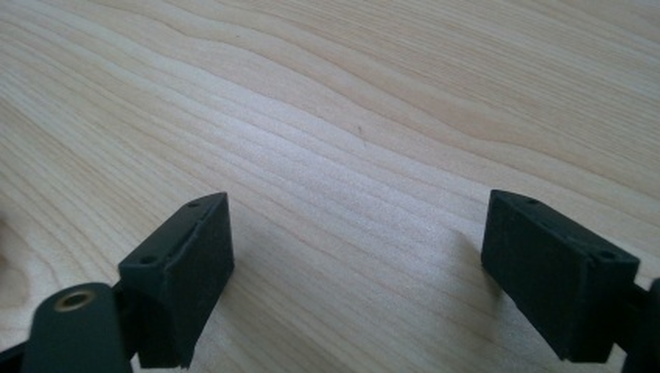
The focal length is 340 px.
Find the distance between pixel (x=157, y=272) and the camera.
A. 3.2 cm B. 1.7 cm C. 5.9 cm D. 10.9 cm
C.
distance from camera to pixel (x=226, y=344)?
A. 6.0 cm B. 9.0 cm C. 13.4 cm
B.
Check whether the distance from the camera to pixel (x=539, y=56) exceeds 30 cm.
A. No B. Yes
A.
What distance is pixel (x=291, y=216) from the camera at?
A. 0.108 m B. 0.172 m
A.
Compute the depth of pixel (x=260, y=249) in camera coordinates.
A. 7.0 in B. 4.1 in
B.
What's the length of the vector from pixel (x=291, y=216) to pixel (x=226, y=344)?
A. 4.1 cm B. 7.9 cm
A.
